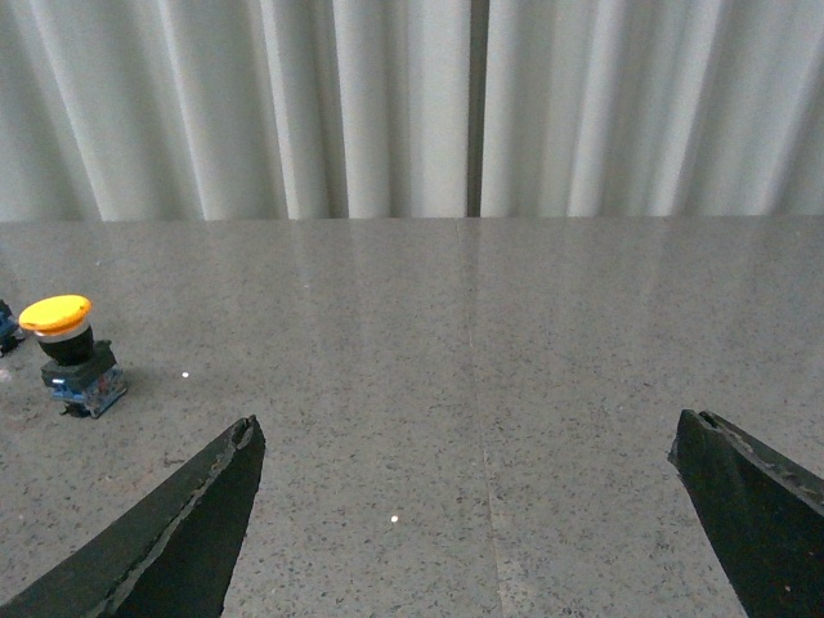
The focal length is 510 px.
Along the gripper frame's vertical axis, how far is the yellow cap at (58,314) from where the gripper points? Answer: 88 mm down
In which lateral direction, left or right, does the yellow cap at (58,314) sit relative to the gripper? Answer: Left
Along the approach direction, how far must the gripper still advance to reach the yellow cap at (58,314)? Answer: 196 mm
